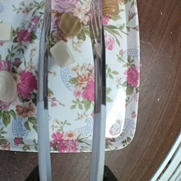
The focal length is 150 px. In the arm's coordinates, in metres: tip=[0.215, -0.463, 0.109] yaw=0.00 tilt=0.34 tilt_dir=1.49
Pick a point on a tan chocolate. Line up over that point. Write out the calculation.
Tan chocolate: pixel (70, 23)
Going straight down, the gripper lands at: (69, 129)
Offset right in the picture ~ 0.001 m
Offset up in the picture ~ 0.122 m
Picture right, in the arm's axes = (cos(yaw), sin(yaw)) = (cos(0.00), sin(0.00)) = (1.000, 0.000)
Picture up, in the arm's axes = (-sin(yaw), cos(yaw)) = (0.000, 1.000)
Move = offset right * picture right + offset up * picture up = 0.001 * (1.000, 0.000) + 0.122 * (0.000, 1.000) = (0.001, 0.122) m
New position = tip + move = (0.215, -0.463) + (0.001, 0.122) = (0.216, -0.341) m
Distance to move = sqrt(0.001**2 + 0.122**2) = 0.122 m
Lined up to begin with (within 0.02 m)? 0.122 >= 0.02, so no
